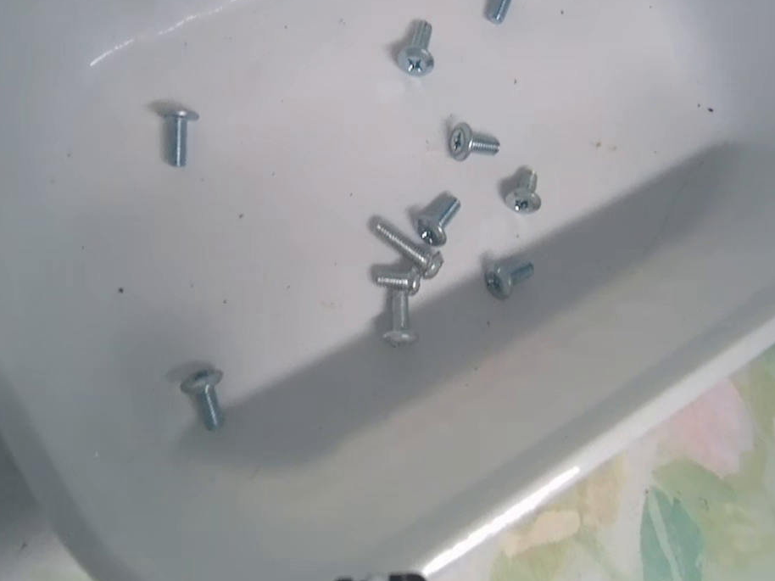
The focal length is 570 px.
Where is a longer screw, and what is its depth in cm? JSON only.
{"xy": [429, 259], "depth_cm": 18.4}
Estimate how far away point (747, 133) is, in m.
0.205
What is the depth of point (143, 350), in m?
0.166
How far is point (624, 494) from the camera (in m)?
0.199
